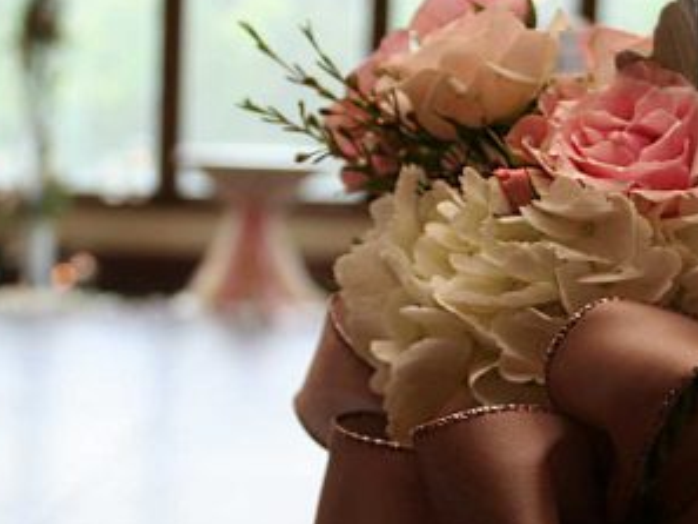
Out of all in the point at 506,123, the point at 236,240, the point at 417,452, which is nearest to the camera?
the point at 417,452

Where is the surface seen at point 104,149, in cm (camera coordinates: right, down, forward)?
(-135, -62, 1136)

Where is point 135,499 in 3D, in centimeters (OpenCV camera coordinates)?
(-46, 51, 441)

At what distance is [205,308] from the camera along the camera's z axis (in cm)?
964

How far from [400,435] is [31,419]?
491 centimetres

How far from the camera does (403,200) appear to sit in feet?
2.83

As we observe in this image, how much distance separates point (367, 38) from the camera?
11.1 metres

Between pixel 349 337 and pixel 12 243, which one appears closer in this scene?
pixel 349 337

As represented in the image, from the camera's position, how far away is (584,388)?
75cm

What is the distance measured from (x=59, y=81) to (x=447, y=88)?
34.0 feet

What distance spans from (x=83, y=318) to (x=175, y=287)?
177cm

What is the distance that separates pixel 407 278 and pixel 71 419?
4951 millimetres

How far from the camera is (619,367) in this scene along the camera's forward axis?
0.73 m

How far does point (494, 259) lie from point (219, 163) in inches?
360

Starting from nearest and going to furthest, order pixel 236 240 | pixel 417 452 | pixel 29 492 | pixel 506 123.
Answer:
1. pixel 417 452
2. pixel 506 123
3. pixel 29 492
4. pixel 236 240

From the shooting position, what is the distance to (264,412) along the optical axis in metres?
5.96

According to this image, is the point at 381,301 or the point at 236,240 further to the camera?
the point at 236,240

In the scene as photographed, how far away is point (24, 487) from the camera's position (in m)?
4.52

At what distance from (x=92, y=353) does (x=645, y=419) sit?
699 centimetres

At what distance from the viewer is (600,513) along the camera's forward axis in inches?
30.8

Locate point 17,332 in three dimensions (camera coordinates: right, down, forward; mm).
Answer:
(-1362, 291, 8445)

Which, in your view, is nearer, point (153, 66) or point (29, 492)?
point (29, 492)

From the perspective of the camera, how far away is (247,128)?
454 inches
